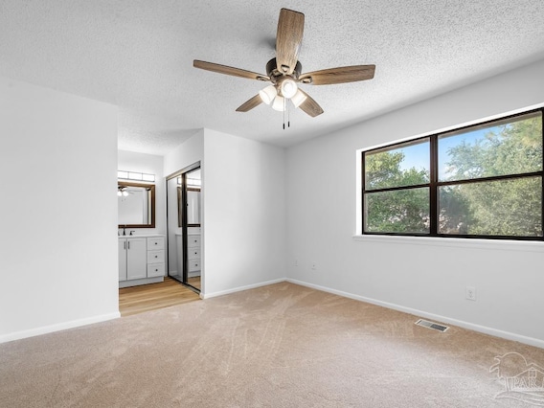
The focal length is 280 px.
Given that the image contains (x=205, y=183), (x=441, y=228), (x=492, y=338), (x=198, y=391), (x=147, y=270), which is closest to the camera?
(x=198, y=391)

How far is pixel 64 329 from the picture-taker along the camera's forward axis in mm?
2848

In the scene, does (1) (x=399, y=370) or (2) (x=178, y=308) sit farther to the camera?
(2) (x=178, y=308)

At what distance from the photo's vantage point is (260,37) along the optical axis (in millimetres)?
2038

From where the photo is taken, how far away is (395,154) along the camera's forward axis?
144 inches

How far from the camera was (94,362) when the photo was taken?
7.28 feet

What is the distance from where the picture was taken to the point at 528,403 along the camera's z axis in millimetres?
1680

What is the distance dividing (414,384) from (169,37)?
2.98m

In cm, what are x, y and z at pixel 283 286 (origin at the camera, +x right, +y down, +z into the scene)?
(20, 136, 459)

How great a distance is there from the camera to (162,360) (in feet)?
7.35

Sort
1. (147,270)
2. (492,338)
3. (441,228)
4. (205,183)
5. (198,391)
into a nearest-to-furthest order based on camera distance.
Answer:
(198,391) < (492,338) < (441,228) < (205,183) < (147,270)

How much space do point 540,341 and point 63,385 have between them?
3.70m

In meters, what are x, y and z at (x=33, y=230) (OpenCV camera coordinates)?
(-2.31, 0.25, 2.73)

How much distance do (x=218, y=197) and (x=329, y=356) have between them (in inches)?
105

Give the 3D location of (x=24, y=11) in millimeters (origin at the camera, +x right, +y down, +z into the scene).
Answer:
(-1583, -1228, 1812)

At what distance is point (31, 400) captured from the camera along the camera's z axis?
5.79 feet

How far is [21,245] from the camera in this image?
8.78 feet

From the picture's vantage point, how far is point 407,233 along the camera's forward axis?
3.46 metres

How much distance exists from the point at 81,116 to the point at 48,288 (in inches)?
71.0

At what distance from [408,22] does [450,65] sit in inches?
31.8

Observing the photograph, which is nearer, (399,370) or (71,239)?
(399,370)

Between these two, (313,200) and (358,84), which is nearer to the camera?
(358,84)

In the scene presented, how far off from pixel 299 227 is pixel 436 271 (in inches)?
88.1
